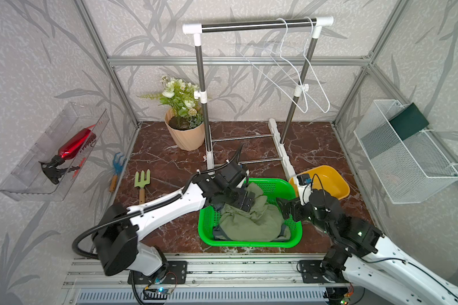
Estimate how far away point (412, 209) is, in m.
0.774
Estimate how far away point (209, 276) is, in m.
0.748
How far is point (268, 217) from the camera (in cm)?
78.2
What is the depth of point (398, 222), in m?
0.834
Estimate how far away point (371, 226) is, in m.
0.523
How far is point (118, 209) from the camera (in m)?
0.443
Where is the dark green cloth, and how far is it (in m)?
(403, 123), 0.748 m
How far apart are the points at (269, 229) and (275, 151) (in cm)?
43.3
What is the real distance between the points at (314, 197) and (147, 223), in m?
0.420
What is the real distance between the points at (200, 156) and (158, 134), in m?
0.296
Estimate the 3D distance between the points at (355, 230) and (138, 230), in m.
0.504
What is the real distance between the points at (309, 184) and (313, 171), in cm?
36.0
